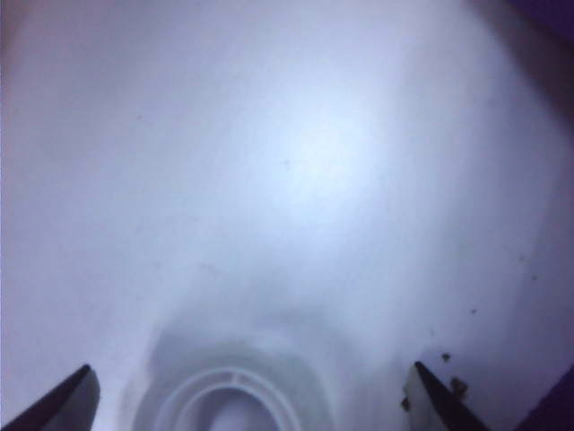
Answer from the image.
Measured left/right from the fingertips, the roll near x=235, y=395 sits 6 mm to the left.
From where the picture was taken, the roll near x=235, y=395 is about 106 mm away.
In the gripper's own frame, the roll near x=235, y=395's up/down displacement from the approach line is 13 mm down.
